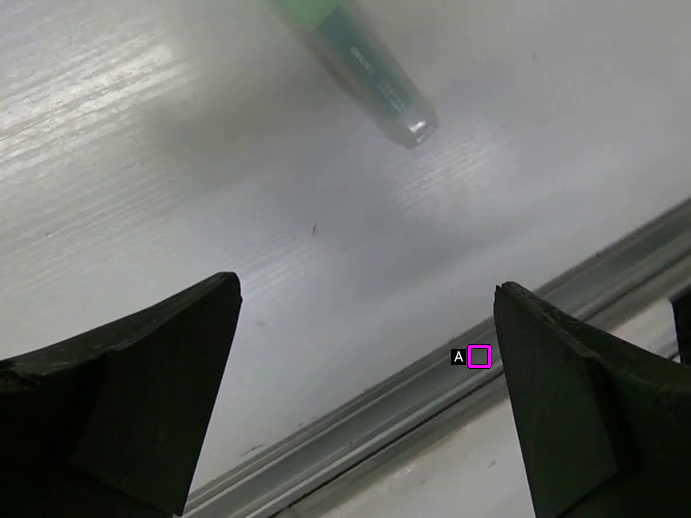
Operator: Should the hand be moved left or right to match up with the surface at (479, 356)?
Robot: Right
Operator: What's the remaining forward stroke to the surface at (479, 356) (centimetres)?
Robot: Around 5.4 cm
